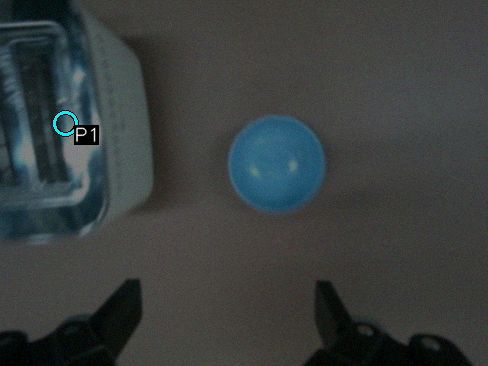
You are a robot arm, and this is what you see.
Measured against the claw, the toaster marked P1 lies left.
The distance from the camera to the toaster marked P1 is 30 cm.
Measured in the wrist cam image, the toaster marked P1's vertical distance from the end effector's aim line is 11 cm up.
